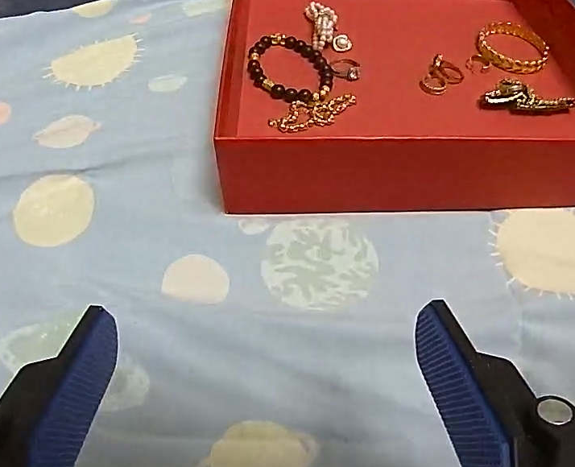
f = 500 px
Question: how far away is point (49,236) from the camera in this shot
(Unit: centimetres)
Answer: 22.6

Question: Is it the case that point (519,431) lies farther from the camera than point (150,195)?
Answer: No

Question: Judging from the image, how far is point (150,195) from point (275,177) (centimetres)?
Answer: 6.8

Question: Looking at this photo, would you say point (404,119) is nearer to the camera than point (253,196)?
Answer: No

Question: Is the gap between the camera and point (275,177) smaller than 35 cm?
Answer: Yes

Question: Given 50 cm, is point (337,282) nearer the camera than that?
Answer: Yes

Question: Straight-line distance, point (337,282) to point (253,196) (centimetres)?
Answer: 5.4

